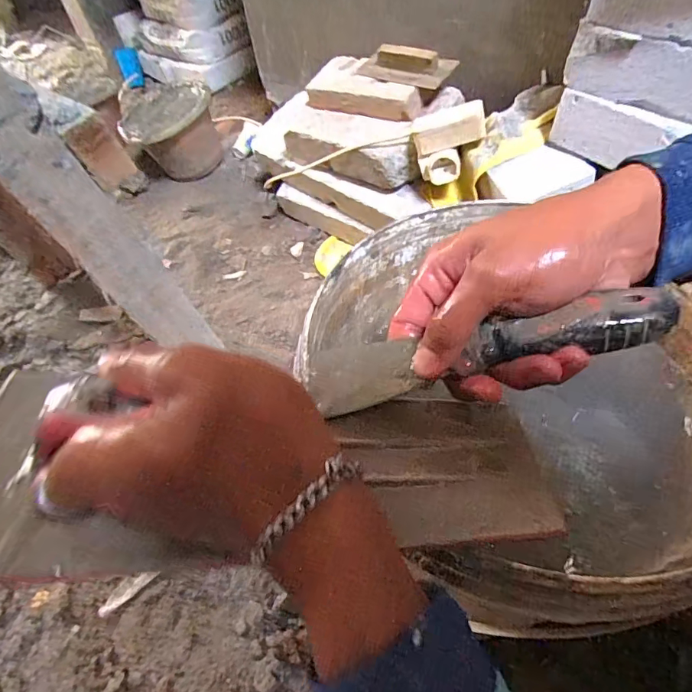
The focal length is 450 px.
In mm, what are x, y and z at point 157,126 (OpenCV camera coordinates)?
(-442, -516, 1062)

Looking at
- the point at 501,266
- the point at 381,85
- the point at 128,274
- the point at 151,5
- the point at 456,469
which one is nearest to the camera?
the point at 501,266

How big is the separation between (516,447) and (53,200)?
0.422 metres

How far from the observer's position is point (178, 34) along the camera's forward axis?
1.422m

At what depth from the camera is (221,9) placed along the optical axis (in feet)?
4.511

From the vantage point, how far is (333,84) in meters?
0.817

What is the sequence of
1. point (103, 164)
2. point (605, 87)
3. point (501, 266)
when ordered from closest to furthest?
point (501, 266) < point (103, 164) < point (605, 87)

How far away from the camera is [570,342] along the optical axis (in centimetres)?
22.6

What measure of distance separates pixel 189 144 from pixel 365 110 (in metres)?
0.499

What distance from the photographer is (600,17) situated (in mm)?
515

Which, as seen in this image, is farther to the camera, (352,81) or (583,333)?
(352,81)

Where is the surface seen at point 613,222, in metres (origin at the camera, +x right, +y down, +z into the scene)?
(0.130, -0.060, 0.219)

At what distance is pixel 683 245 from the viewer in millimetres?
237

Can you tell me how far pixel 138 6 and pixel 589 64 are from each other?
1609 millimetres

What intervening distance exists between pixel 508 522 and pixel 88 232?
0.424 meters

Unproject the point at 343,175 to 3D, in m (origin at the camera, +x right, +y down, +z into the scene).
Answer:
(-0.004, -0.318, 0.842)

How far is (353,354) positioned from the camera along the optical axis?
0.923 ft

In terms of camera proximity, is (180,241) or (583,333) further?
(180,241)

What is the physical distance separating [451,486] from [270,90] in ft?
3.778

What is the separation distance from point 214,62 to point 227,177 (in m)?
0.598

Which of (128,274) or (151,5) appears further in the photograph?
(151,5)

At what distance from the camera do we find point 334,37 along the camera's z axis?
0.923m

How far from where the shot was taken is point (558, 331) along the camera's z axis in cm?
22.7
